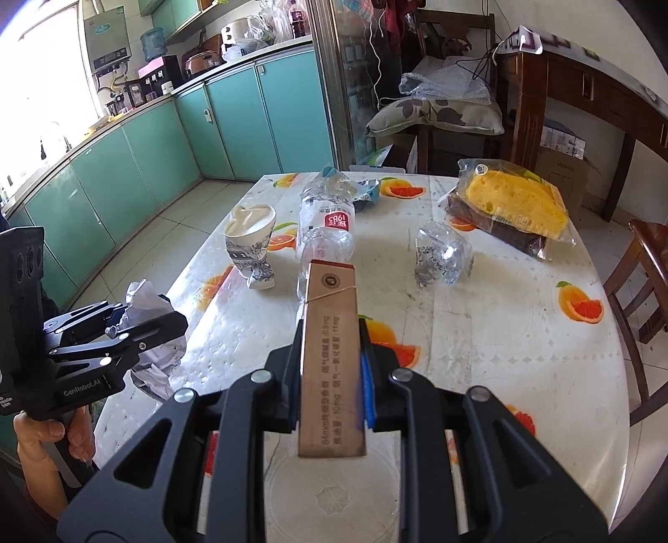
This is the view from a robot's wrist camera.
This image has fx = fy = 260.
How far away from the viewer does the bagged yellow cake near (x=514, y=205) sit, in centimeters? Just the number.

21.5

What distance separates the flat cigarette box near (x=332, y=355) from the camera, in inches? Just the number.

3.7

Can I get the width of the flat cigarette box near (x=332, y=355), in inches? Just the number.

0.9

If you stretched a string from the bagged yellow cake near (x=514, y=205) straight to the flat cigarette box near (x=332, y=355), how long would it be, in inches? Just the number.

9.6

